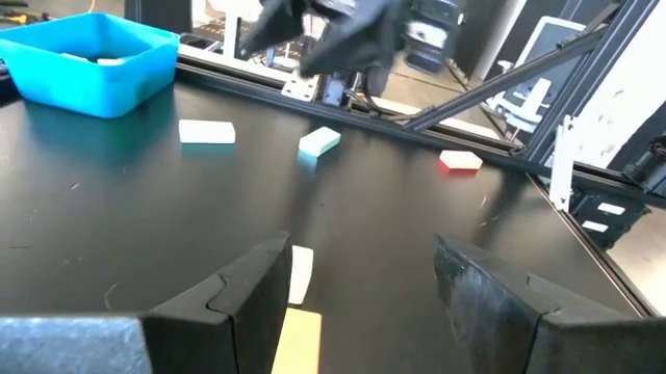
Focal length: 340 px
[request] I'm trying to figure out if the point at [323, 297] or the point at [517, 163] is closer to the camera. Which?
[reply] point at [323, 297]
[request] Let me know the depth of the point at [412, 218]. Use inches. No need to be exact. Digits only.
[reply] 15
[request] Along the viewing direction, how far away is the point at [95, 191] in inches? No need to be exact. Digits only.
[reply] 11
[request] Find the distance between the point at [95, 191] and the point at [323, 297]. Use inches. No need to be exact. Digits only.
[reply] 9
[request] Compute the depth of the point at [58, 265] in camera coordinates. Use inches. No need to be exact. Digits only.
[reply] 9
